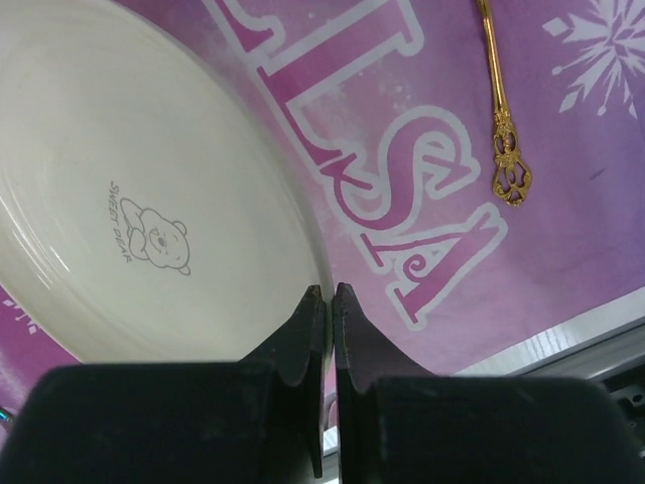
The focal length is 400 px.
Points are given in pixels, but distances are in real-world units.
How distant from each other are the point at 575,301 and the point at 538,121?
0.372ft

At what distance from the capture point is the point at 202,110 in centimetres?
14.9

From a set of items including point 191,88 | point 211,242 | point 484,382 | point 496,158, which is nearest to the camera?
point 484,382

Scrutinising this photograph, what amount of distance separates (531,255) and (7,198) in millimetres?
274

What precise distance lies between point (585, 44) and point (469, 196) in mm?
84

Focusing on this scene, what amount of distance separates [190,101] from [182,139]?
0.055ft

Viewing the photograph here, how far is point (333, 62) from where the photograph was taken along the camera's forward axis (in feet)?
0.57

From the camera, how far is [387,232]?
0.697ft

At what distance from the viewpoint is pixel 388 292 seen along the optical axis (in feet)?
0.75

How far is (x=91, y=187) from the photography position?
184 mm

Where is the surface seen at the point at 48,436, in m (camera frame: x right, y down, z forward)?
(-0.022, 0.015, 0.031)

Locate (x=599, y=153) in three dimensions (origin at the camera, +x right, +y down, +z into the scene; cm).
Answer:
(13.9, -4.6, 20.0)

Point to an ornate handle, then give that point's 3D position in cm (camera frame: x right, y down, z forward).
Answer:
(500, 121), at (8.4, -5.9, 19.0)

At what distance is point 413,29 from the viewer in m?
0.17

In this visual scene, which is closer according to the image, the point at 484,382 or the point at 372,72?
the point at 484,382

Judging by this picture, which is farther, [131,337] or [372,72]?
[131,337]

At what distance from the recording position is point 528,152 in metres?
0.20

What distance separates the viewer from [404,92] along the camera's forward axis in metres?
0.18
